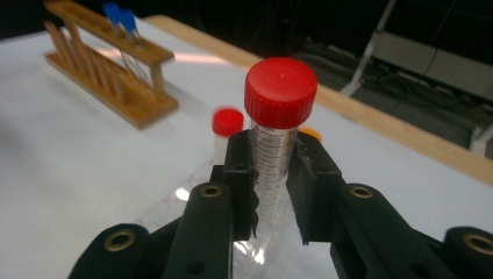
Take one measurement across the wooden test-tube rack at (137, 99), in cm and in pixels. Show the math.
Actual size: about 21.1 cm
Edge pixels: (50, 34), (177, 102)
Size in the image = sqrt((177 - 50)^2 + (102 - 34)^2) = 144 px
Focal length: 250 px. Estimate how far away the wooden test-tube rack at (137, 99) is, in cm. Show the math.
Distance = focal length * actual size / size in the image = 250 * 21.1 / 144 = 36.6 cm
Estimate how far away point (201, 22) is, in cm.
156.3
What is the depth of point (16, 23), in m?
0.844
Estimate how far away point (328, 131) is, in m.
0.367
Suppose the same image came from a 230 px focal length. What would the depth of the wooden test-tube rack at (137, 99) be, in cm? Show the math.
Distance = focal length * actual size / size in the image = 230 * 21.1 / 144 = 33.7 cm
